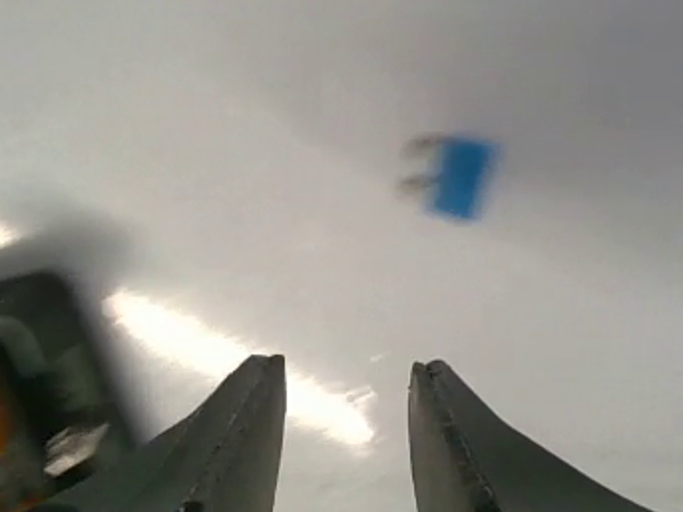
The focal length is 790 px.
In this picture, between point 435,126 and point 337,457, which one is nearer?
point 435,126

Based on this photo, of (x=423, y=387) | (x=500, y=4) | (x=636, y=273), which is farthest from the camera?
(x=636, y=273)

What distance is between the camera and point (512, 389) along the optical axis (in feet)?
0.683

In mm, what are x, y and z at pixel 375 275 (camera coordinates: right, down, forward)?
(9, 5, 199)

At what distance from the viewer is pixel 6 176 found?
0.644 feet

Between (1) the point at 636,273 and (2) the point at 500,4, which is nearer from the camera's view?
(2) the point at 500,4

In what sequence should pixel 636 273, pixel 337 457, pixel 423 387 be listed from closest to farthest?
pixel 423 387, pixel 636 273, pixel 337 457

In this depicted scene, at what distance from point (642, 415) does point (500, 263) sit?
6.0cm

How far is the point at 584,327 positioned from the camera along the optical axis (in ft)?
0.657

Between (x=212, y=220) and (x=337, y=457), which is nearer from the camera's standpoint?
(x=212, y=220)

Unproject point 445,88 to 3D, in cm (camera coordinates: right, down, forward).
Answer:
(2.4, -3.9, 18.1)

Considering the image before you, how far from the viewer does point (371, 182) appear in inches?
7.50

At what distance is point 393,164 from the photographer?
189 millimetres

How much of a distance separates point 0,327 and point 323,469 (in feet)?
0.309

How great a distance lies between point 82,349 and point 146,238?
0.033 m

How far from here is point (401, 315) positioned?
0.203m

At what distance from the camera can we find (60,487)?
0.199 m

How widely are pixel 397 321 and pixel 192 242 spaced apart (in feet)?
0.185

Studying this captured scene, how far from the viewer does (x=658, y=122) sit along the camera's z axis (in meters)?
0.181

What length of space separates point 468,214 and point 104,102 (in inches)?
3.57

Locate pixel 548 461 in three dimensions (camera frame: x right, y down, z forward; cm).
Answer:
(2.5, 2.4, 9.2)

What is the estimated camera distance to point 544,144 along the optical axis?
7.26 inches
